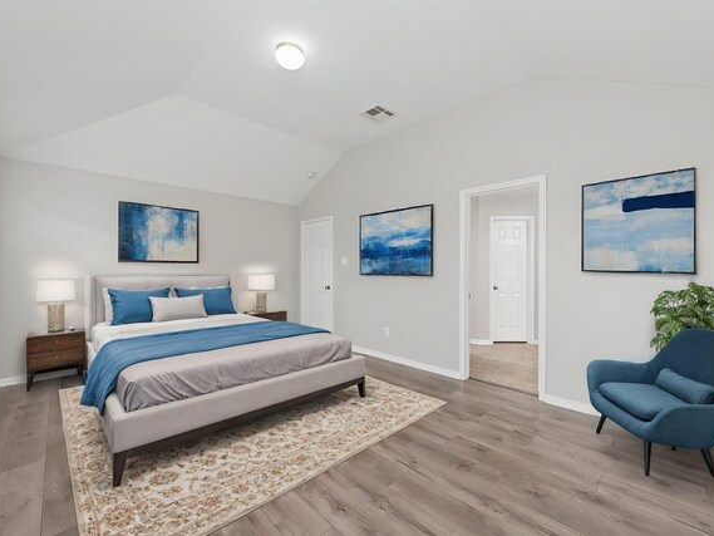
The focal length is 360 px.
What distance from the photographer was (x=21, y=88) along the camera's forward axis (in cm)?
259

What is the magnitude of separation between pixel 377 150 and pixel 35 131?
361 centimetres

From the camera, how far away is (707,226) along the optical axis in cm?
243

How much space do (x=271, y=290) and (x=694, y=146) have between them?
535cm

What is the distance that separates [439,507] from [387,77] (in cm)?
337

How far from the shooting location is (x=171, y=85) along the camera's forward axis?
343cm

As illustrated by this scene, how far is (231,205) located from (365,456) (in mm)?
4370

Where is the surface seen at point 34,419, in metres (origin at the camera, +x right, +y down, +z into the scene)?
(-2.61, 1.23, 2.98)

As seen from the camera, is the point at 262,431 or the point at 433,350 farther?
the point at 433,350

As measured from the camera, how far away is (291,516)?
1.82 meters

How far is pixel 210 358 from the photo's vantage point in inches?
103

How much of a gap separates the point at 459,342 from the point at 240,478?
264 cm

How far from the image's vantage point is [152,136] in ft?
13.7

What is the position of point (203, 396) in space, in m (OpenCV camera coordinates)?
(-1.03, 0.87, 2.45)

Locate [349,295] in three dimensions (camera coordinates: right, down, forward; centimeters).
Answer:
(-10, 42, 536)

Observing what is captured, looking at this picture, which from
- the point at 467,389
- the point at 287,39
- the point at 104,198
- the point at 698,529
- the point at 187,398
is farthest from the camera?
the point at 104,198

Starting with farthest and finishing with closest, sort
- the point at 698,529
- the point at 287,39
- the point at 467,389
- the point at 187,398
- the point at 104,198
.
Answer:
the point at 104,198 > the point at 467,389 > the point at 287,39 > the point at 187,398 > the point at 698,529

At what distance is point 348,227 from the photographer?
17.6 ft

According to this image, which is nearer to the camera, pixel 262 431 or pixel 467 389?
pixel 262 431

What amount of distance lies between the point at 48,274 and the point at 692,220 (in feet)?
20.0

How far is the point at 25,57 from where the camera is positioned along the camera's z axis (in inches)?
89.2

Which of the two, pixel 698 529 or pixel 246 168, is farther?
pixel 246 168

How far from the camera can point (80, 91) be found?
2.88 meters
